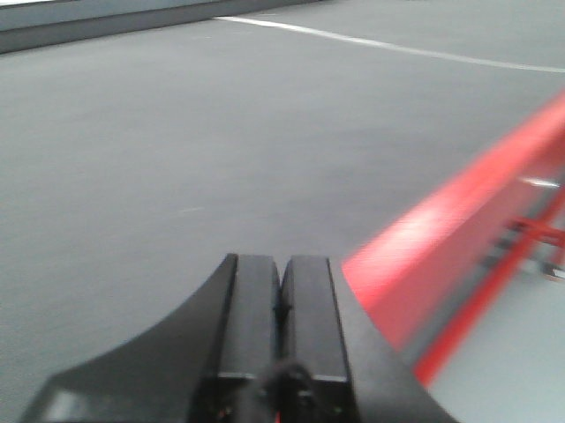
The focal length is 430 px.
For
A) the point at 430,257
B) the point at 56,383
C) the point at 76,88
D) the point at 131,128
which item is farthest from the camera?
the point at 76,88

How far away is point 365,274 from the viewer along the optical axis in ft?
0.922

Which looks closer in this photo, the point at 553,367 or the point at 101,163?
the point at 101,163

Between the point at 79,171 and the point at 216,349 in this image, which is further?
the point at 79,171

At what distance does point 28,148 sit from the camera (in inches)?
19.23

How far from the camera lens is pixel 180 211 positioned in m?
0.371

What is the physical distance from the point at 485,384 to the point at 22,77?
1.219 m

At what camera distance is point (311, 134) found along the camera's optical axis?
501 millimetres

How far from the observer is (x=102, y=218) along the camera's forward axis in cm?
36.4

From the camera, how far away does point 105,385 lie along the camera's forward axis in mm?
61

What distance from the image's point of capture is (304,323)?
8.9 centimetres

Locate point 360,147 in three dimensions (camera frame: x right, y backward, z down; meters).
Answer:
(0.094, -0.468, -0.047)

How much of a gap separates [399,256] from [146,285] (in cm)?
17.1

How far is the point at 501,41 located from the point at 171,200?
78.4cm

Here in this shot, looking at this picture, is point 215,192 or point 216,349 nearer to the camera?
point 216,349

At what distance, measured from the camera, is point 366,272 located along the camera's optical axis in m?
0.282

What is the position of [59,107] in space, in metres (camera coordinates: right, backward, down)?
(-0.298, -0.613, -0.117)

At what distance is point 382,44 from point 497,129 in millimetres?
428

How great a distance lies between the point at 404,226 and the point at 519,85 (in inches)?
17.09

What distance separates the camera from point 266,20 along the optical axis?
112.9cm

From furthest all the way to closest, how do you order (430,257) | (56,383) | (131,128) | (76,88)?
(76,88), (131,128), (430,257), (56,383)

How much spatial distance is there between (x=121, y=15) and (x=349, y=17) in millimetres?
554

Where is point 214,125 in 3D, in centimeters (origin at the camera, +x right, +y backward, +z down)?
(-7.1, -53.6, -8.1)
